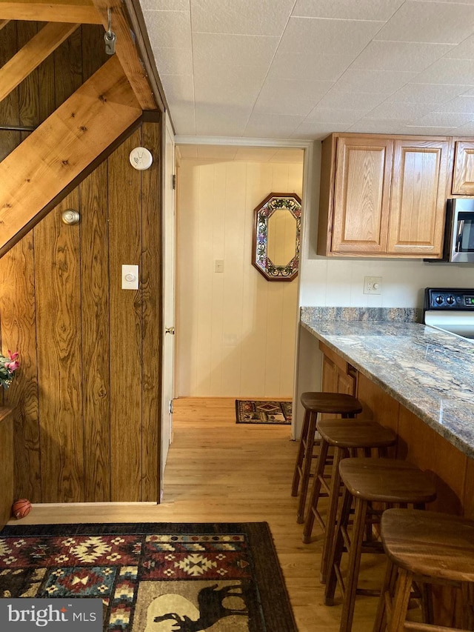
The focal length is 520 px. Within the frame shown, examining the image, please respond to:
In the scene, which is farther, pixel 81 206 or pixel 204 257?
pixel 204 257

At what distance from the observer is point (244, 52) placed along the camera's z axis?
1.92 meters

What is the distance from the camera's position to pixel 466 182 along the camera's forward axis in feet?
10.9

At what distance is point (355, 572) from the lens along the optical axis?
71.7 inches

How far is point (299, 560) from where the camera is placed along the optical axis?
2.38 metres

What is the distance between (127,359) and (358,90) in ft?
5.66

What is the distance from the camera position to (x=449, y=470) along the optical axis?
1.90m

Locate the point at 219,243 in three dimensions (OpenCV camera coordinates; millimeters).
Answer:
(-156, -649, 4660)

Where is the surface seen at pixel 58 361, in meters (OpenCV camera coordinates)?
(-0.93, 0.24, 2.70)

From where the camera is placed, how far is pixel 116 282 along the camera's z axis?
2.69 meters

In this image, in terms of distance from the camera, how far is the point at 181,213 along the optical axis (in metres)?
4.60

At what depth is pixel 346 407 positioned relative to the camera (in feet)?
8.80

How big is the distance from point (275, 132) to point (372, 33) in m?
1.57

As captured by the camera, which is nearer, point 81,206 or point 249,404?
point 81,206

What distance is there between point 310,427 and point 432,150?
74.4 inches

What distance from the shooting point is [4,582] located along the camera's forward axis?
214cm

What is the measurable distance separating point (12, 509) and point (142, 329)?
1.14 metres

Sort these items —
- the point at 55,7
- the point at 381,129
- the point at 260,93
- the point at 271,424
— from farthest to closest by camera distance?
the point at 271,424 > the point at 381,129 > the point at 260,93 > the point at 55,7

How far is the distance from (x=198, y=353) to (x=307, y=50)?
3.23 meters

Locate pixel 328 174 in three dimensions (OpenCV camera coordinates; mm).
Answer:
(587, -908, 3348)

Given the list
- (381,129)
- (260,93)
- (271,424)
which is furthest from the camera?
(271,424)

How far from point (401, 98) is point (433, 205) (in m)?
1.04

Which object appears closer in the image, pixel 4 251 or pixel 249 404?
pixel 4 251
